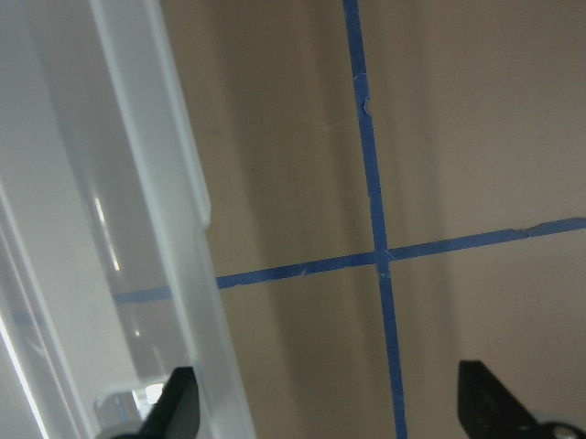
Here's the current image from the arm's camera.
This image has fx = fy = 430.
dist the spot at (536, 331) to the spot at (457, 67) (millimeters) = 227
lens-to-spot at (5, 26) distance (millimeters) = 282
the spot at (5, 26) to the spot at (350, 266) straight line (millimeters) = 295
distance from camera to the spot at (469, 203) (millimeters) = 325
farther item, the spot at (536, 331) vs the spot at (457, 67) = spot at (536, 331)
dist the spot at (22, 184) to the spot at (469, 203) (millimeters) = 332
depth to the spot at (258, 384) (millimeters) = 359
